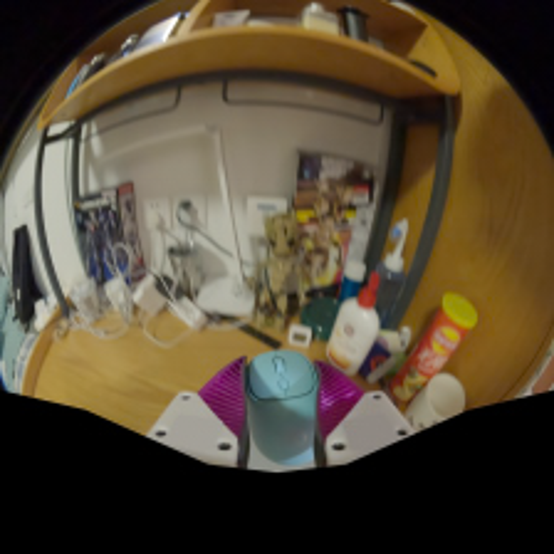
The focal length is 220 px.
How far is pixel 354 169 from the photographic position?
17.53 inches

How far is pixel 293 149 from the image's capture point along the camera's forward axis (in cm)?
48.4

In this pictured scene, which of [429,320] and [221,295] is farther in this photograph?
[221,295]

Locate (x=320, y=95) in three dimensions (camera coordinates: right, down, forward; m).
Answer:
(0.108, -0.457, 0.390)

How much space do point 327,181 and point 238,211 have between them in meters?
0.247

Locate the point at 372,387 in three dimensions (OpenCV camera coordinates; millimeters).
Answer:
(203, 237, 387)

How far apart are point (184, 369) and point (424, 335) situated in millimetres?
474

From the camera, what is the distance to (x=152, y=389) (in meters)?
0.338

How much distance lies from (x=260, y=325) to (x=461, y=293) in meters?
0.459

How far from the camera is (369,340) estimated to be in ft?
1.142

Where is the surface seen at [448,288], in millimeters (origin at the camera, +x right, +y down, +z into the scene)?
(349, 24, 336)

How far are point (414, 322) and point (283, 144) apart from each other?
55.0cm

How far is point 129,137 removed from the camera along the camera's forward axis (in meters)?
0.398

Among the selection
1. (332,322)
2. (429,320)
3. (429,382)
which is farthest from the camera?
(332,322)

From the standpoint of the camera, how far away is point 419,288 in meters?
0.433

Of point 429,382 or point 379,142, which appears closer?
point 429,382

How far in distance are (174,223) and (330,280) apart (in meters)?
0.481

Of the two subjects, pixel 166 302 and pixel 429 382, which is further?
pixel 166 302

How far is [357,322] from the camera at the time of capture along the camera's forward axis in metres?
0.350

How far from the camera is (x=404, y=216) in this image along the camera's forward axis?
18.93 inches

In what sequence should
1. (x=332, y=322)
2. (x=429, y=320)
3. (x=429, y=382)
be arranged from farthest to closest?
(x=332, y=322) → (x=429, y=320) → (x=429, y=382)

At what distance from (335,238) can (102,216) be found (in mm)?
656

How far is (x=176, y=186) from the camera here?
1.671 ft
